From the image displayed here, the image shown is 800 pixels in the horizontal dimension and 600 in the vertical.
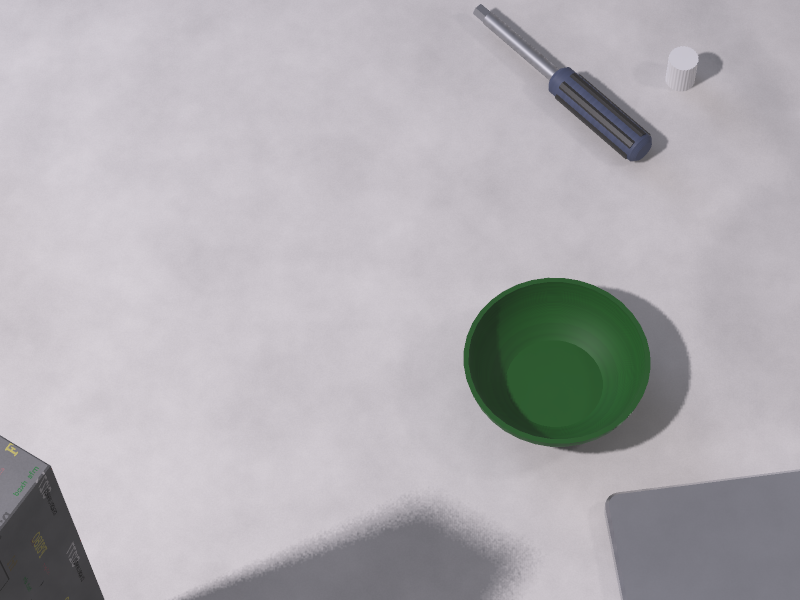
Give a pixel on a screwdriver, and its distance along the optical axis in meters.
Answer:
(577, 95), 1.318 meters

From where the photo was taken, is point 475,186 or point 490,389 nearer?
point 490,389

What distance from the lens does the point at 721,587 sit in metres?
1.16

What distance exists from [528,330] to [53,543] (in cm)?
40.6

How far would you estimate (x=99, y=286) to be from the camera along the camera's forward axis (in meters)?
1.28

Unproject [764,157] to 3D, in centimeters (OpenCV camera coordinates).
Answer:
(23.3, -9.1, 131.7)

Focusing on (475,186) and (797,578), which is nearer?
(797,578)

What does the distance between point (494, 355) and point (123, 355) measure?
0.23 m

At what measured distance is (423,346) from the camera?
4.120ft

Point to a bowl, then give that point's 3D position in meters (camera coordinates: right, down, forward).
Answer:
(556,361), at (0.095, 0.037, 1.245)

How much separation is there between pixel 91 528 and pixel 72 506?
0.061 ft

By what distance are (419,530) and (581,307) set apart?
0.17m

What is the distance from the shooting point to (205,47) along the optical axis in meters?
1.37

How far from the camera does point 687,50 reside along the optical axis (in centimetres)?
133.0

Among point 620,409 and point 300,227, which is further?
point 300,227

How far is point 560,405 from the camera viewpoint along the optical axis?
4.036 feet

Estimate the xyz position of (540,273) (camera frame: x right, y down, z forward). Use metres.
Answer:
(0.087, -0.016, 1.279)

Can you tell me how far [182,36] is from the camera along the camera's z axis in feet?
4.50

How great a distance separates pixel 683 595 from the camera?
1163 millimetres
